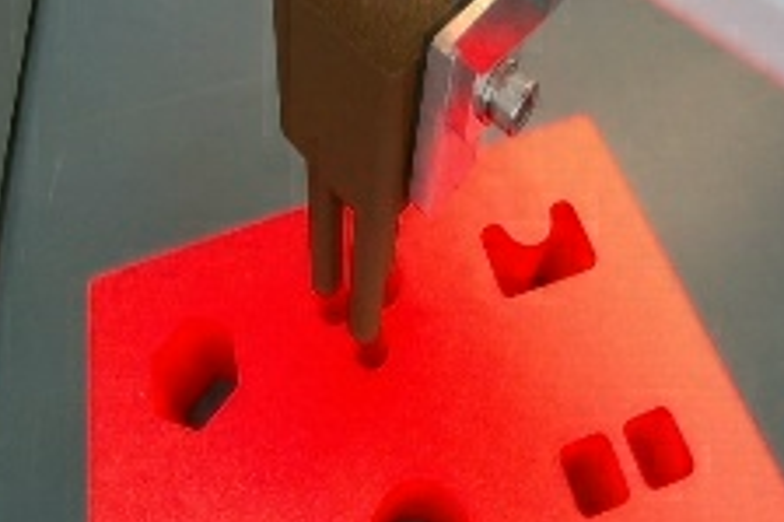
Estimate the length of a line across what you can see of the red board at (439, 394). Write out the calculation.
Actual span ≈ 23.6 cm
Edge pixels: (92, 394), (736, 394)
Apparent span = 736 - 92 = 644 px
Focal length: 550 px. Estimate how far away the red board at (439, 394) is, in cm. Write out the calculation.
Depth = focal length * actual span / apparent span = 550 * 23.6 / 644 = 20.2 cm
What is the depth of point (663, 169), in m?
0.297
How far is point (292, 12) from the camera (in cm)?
12.6
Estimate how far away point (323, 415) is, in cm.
20.0
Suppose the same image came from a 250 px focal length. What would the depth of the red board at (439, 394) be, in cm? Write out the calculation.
Depth = focal length * actual span / apparent span = 250 * 23.6 / 644 = 9.2 cm
